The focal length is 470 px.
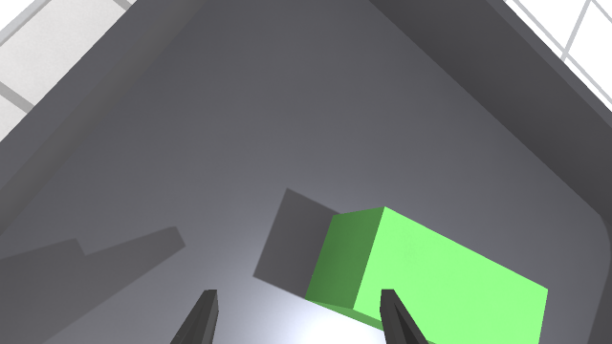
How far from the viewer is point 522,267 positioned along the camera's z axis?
0.238 metres

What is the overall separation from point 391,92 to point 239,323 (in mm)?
124

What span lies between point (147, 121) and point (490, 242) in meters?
0.169

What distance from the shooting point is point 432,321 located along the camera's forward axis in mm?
163

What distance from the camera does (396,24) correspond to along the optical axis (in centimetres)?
22.8

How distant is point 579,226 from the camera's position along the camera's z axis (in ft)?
0.853

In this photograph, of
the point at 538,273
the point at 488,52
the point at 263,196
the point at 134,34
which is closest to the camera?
the point at 134,34

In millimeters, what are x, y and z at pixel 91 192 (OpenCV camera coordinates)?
(-74, 7, 162)

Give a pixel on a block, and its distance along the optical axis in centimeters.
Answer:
(424, 281), 16.5 centimeters

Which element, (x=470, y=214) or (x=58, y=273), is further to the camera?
(x=470, y=214)

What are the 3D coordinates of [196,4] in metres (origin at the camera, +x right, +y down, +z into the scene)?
(-0.041, -0.063, 0.175)

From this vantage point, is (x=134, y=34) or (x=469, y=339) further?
(x=469, y=339)

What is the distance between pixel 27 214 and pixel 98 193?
2.2cm

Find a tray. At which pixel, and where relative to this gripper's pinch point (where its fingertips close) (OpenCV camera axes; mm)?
(287, 147), offset (-6, -43, 75)

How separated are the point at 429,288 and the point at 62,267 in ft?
0.410

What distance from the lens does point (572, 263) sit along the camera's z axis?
253 mm

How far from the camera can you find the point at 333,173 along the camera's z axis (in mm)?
202

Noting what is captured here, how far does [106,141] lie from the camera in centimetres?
16.6

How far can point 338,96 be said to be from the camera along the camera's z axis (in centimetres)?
20.9
